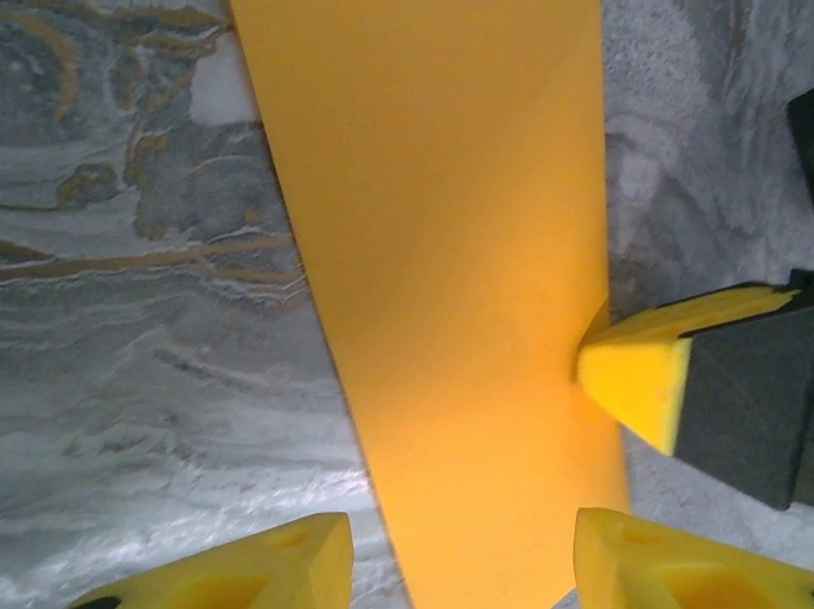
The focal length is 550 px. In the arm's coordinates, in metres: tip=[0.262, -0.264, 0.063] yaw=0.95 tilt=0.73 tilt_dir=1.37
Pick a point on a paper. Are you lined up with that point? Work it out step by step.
Paper: pixel (445, 278)
Going straight down, the gripper lands at: (329, 454)
Error right in the picture ≈ 0.034 m
Error up in the picture ≈ 0.040 m
Picture right, in the arm's axes = (cos(yaw), sin(yaw)) = (cos(0.95), sin(0.95)) = (0.582, 0.813)
Picture up, in the arm's axes = (-sin(yaw), cos(yaw)) = (-0.813, 0.582)
Move = error right × picture right + error up × picture up = 0.034 × (0.582, 0.813) + 0.040 × (-0.813, 0.582) = (-0.013, 0.051) m
New position = tip + move = (0.262, -0.264) + (-0.013, 0.051) = (0.249, -0.213) m
Length of the move = √((-0.013)² + 0.051²) = 0.053 m
Lined up (within 0.02 m)? 0.053 ≥ 0.02, so no
